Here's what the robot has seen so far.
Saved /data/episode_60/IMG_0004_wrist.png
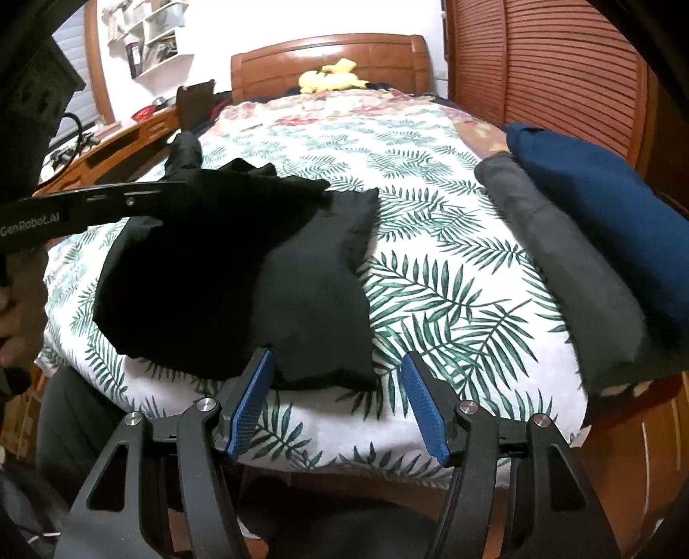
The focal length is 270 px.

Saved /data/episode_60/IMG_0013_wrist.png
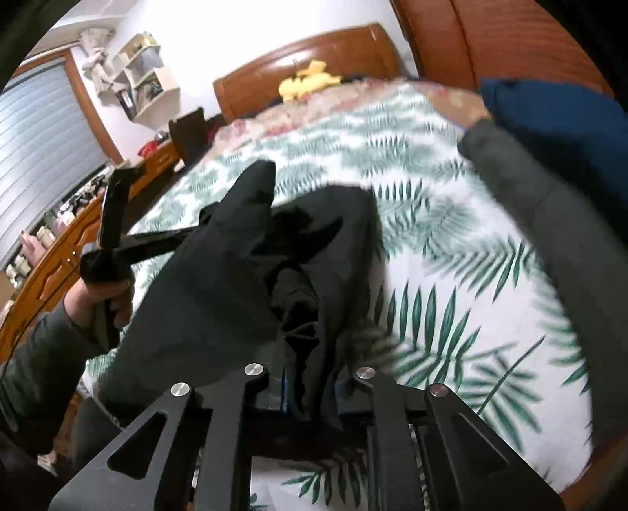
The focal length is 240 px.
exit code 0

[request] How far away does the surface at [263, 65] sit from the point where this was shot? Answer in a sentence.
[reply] The distance from the camera to the surface at [263, 65] is 1.439 m.
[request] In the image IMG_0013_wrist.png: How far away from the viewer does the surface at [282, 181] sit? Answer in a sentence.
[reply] Relative to the camera, the surface at [282, 181] sits at a depth of 0.487 m.
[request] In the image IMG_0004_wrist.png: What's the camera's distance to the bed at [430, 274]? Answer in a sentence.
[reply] The bed at [430, 274] is at a depth of 0.248 m.
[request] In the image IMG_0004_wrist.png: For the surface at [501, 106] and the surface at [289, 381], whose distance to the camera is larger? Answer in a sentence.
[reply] Measured from the camera, the farther of the surface at [501, 106] and the surface at [289, 381] is the surface at [501, 106].
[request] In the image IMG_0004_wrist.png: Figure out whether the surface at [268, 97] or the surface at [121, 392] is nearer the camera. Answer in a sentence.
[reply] Between the surface at [121, 392] and the surface at [268, 97], the lens is nearest to the surface at [121, 392].
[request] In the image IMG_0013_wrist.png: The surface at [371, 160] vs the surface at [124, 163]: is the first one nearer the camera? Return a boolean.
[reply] true
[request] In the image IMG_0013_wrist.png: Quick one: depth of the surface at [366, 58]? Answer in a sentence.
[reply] The distance between the lens and the surface at [366, 58] is 1.278 m.
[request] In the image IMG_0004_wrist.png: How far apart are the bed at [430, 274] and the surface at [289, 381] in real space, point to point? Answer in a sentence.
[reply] The distance separating the bed at [430, 274] and the surface at [289, 381] is roughly 0.164 m.
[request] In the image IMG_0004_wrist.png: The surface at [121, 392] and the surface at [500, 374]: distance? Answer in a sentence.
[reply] The estimated distance from the surface at [500, 374] to the surface at [121, 392] is 0.360 m.
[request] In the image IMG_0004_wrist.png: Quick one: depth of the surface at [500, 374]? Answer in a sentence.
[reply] The distance from the camera to the surface at [500, 374] is 0.160 m.
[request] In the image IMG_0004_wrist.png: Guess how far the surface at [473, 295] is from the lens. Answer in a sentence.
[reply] The scene depth at the surface at [473, 295] is 0.221 m.
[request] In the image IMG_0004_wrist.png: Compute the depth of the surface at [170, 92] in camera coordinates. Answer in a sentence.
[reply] By my estimate, the surface at [170, 92] is 1.540 m from the camera.
